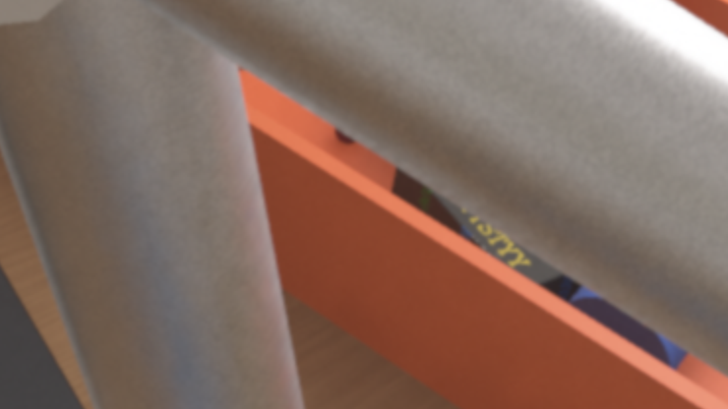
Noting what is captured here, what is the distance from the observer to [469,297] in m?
0.707

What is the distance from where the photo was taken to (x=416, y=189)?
0.805 metres

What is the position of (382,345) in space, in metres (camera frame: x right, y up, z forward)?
(0.012, -0.090, 0.783)

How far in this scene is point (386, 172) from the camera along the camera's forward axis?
914mm

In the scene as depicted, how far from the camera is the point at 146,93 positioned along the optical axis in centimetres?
33.1

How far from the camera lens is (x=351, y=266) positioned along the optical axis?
76.2cm

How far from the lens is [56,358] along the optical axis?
75.8 centimetres

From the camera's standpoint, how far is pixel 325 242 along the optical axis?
0.766 m

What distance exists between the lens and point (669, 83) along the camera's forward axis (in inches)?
10.40

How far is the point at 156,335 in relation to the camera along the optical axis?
383 mm
